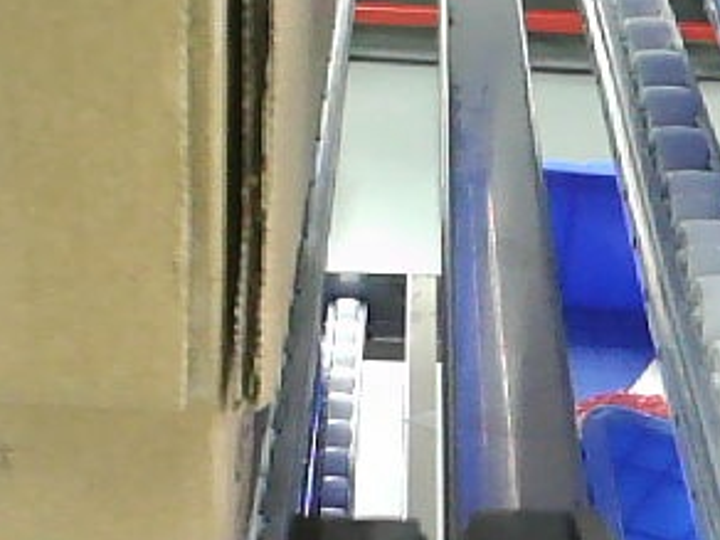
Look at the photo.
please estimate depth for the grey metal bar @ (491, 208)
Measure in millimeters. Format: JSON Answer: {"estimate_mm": 444}
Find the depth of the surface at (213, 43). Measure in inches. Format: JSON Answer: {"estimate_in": 6.3}
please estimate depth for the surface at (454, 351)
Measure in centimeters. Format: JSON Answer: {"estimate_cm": 39.2}
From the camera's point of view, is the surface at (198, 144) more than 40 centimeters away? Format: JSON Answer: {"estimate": false}
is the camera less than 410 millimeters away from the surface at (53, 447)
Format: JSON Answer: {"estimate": true}
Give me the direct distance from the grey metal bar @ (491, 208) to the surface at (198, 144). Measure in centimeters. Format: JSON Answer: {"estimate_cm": 28.8}
